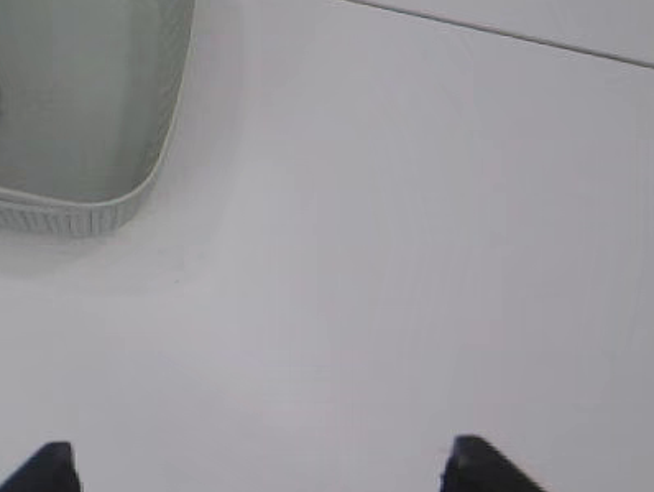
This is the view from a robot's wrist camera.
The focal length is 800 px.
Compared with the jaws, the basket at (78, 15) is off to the left.
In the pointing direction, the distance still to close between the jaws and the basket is 16.8 inches.
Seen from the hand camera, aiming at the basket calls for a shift up.
